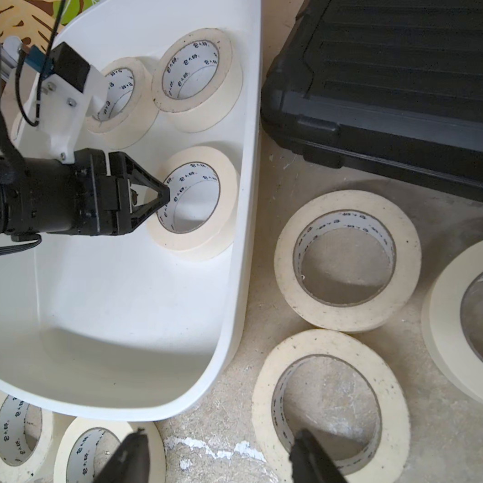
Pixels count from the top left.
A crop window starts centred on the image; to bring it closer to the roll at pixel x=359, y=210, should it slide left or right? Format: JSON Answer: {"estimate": "right"}
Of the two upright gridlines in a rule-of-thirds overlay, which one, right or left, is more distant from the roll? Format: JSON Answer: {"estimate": "left"}
